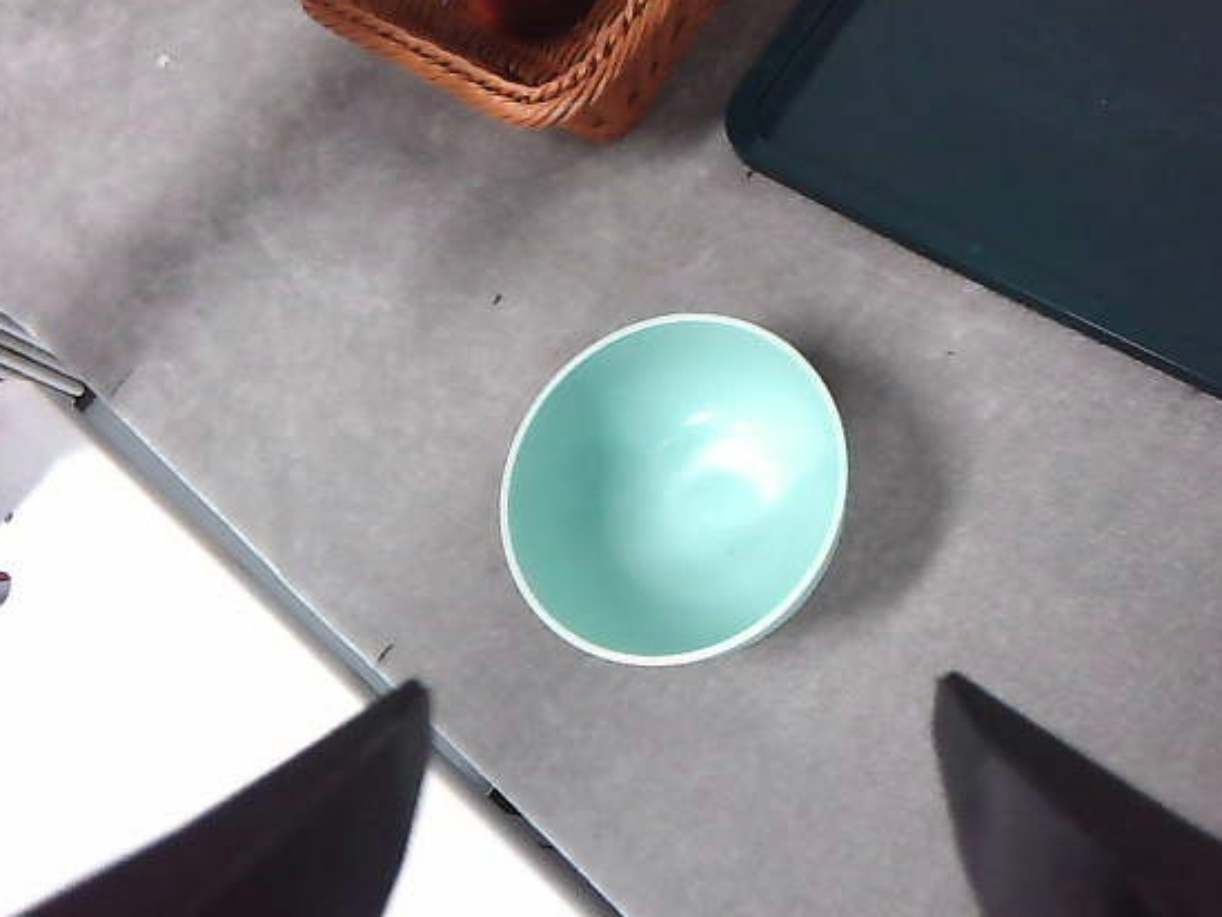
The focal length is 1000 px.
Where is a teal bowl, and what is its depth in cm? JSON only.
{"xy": [675, 484], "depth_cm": 37.7}
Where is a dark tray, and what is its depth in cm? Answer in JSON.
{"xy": [1120, 127], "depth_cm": 36.5}
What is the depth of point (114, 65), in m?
0.591
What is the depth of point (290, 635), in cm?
42.5
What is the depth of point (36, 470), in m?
0.505
